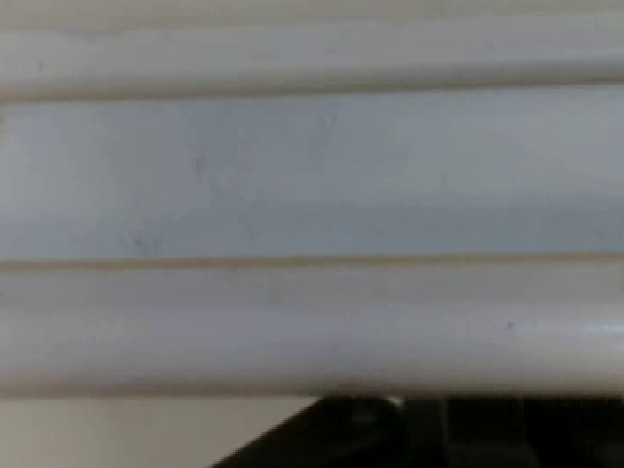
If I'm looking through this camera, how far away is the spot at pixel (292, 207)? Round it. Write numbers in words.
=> twenty-eight centimetres
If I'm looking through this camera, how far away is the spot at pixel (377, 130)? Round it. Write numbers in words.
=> twenty-nine centimetres
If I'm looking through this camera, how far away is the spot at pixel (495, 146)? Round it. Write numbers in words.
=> twenty-nine centimetres
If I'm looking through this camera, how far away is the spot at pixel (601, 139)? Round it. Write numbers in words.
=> twenty-nine centimetres
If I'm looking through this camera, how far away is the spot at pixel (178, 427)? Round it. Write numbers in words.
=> twenty-five centimetres
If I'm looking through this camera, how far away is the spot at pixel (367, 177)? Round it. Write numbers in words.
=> twenty-eight centimetres
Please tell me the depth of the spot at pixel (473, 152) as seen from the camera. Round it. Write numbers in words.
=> twenty-nine centimetres
